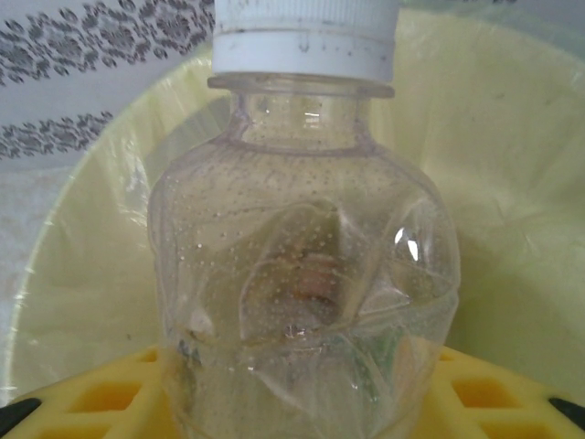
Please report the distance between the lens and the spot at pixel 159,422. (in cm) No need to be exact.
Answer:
7 cm
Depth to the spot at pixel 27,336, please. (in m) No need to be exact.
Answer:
0.15 m
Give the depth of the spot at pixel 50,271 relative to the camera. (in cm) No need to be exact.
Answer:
16 cm
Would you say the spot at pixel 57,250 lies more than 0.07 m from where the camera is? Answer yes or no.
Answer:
Yes
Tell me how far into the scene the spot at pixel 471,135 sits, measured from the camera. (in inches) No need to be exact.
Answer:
8 in
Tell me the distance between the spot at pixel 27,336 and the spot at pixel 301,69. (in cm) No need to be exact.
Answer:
15 cm
